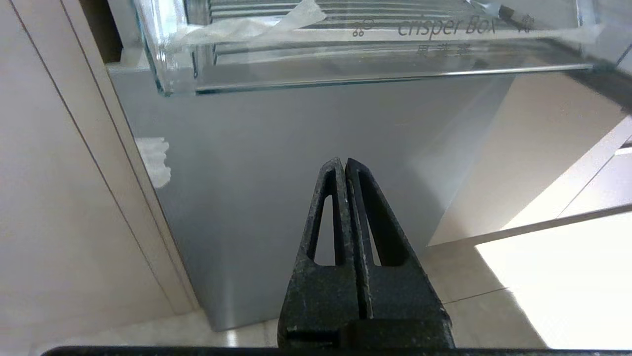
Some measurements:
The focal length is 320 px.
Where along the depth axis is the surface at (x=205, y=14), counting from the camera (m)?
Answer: 0.34
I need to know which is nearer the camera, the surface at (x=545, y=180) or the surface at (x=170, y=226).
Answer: surface at (x=170, y=226)
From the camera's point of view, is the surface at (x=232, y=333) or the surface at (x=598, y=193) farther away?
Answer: surface at (x=598, y=193)
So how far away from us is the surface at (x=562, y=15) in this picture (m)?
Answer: 0.37
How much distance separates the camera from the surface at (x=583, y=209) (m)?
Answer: 1.13
